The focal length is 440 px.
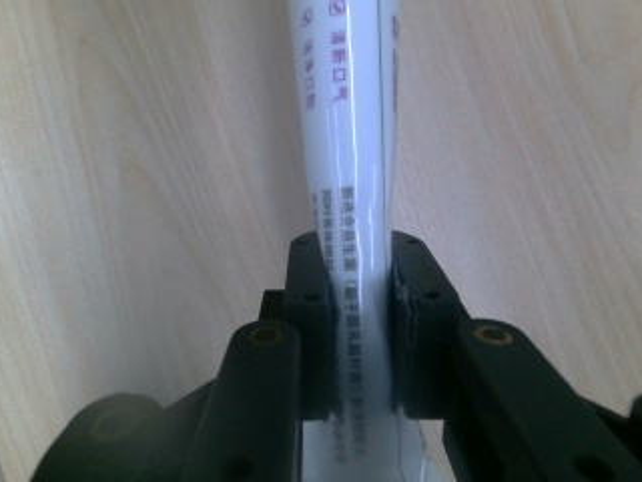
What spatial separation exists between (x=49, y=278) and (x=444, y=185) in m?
0.14

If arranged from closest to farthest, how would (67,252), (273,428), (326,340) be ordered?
(273,428) → (326,340) → (67,252)

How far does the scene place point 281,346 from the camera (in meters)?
0.07

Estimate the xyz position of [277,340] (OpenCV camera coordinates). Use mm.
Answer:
(-7, 16, 71)

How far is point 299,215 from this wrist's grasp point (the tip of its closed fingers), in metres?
0.04

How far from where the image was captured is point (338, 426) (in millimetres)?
84

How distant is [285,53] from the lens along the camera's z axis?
0.15 meters

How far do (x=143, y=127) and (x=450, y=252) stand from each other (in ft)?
0.37

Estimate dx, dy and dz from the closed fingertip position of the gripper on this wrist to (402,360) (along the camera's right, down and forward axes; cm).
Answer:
(0.8, 1.6, -3.0)

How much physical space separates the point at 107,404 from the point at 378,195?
57mm

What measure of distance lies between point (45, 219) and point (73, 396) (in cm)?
5.9

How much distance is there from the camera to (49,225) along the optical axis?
141 mm

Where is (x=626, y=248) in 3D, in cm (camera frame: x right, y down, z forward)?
(10.8, 0.2, 15.5)

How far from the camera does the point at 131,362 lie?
143mm

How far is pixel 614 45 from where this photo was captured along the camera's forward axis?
15.4 centimetres

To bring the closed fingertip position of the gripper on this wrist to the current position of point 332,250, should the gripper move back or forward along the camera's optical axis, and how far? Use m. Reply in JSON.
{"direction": "back", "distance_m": 0.028}

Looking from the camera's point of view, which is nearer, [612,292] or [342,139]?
[342,139]

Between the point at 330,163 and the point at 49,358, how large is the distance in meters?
0.12

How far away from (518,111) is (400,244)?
8.8cm

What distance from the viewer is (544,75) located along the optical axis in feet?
0.50

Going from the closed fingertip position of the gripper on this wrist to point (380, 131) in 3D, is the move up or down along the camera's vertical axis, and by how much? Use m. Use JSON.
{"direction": "up", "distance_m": 0.027}

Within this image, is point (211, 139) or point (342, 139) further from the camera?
point (211, 139)

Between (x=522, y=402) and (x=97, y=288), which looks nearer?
(x=522, y=402)

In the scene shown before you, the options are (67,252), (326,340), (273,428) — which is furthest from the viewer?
(67,252)

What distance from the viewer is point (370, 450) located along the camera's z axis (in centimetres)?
8.4

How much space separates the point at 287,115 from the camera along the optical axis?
147mm

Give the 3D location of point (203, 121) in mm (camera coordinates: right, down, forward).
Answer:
(-39, -40, 145)
